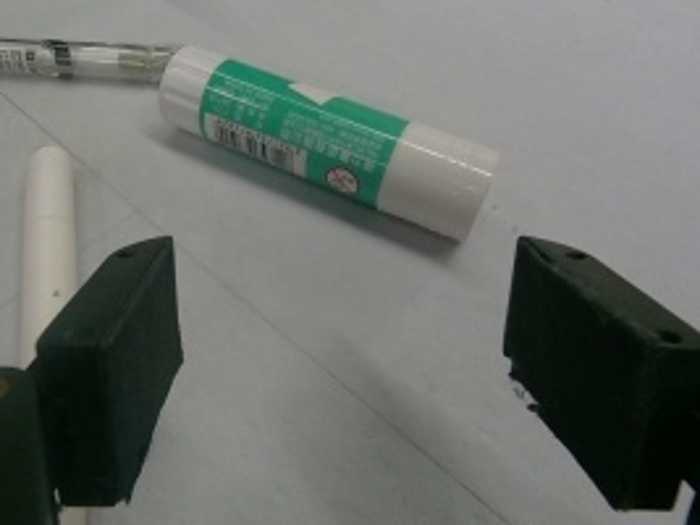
The white pen at pixel x=45, y=56 is the target; the vertical direction the white stick at pixel x=48, y=290 needs to travel in the image is up.
For the white stick at pixel x=48, y=290 to get to the white tube at pixel x=391, y=161, it must be dragged across the image to the right.
In image terms, the vertical direction the white stick at pixel x=48, y=290 must move to reach the white tube at pixel x=391, y=161 is up.
To place the white tube at pixel x=391, y=161 at the white pen at pixel x=45, y=56, the robot would have to move it horizontally to the left in the image.
